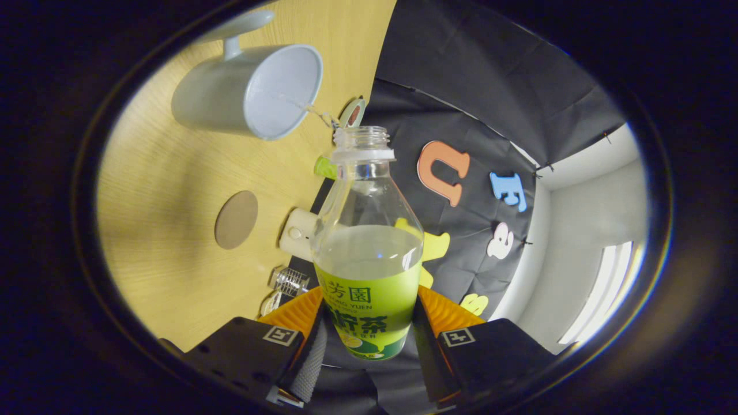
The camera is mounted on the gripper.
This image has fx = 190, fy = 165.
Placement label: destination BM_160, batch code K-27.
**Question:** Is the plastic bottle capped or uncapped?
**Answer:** Uncapped.

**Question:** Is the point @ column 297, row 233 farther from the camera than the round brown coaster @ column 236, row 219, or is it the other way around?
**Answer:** the point @ column 297, row 233

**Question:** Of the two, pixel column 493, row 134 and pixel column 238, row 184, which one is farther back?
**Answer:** pixel column 493, row 134

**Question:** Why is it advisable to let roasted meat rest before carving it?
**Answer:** Resting allows the juices to redistribute, so that the meat remains moist when it is carved.

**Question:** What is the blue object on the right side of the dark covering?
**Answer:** It is a blue letter F.

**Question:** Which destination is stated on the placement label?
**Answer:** BM_160

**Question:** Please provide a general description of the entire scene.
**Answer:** A gripper holds a clear plastic bottle with a green label, seen through a wide-angle lens. To the left is a light wooden surface with a pale grey mug and a round brown disc, while to the right colourful letter shapes rest on a dark covering.

